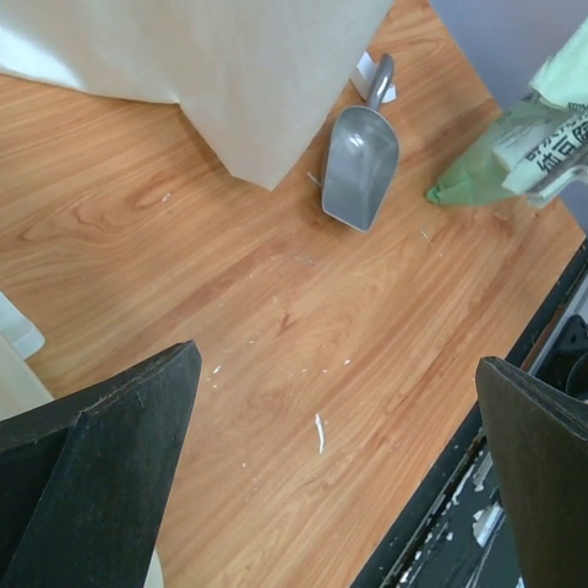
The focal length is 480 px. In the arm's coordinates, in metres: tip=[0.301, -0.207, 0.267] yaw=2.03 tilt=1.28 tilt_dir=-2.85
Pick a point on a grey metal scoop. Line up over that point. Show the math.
Grey metal scoop: at (364, 143)
Spot straight below the gripper: (172, 424)
Offset right in the picture ≈ 0.147 m
Offset up in the picture ≈ 0.297 m
Picture right, in the arm's axes = (cos(yaw), sin(yaw)) = (cos(2.03), sin(2.03)) = (-0.443, 0.896)
Picture up, in the arm's axes = (-sin(yaw), cos(yaw)) = (-0.896, -0.443)
Move = offset right * picture right + offset up * picture up = 0.147 * (-0.443, 0.896) + 0.297 * (-0.896, -0.443) = (-0.331, 0.000) m
Goal = tip + move = (0.301, -0.207) + (-0.331, 0.000) = (-0.030, -0.207) m
Length of the move = sqrt((-0.331)^2 + 0.000^2) = 0.331 m
Lined up before the move (within 0.02 m)? 0.331 >= 0.02, so no
